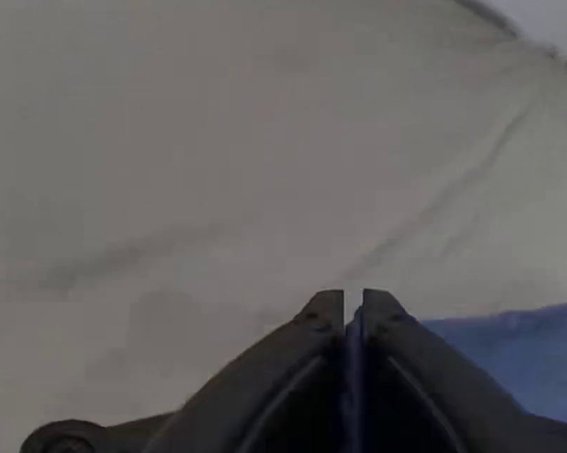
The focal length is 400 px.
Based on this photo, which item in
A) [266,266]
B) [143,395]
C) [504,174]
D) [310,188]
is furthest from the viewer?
[504,174]

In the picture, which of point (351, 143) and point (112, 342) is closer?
point (112, 342)

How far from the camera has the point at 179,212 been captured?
36.7cm

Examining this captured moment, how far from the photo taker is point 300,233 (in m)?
0.392

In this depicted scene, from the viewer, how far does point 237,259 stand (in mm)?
358

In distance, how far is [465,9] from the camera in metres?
0.984

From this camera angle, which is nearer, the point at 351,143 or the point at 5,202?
the point at 5,202

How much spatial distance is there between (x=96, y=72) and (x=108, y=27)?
0.331 ft

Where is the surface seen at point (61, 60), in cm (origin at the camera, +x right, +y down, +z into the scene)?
(-27.9, -18.1, 41.7)

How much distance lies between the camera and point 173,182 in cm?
38.1

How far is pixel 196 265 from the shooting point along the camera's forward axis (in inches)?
13.51

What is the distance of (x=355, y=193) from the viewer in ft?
1.449

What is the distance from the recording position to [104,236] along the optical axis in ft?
1.083

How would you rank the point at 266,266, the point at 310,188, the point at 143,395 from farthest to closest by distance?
the point at 310,188 > the point at 266,266 > the point at 143,395

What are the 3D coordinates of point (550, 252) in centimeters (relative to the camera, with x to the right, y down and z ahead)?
(36.3, 5.6, 47.7)

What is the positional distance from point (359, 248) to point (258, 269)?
0.353 ft

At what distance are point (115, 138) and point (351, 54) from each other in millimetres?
415

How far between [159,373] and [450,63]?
74.5 cm

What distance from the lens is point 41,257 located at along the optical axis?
0.986ft

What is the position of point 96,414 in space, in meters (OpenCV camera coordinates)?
(-0.134, 0.139, 0.255)

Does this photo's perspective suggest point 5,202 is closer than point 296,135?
Yes

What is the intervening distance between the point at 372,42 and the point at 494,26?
0.641 m

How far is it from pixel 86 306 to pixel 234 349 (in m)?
0.119
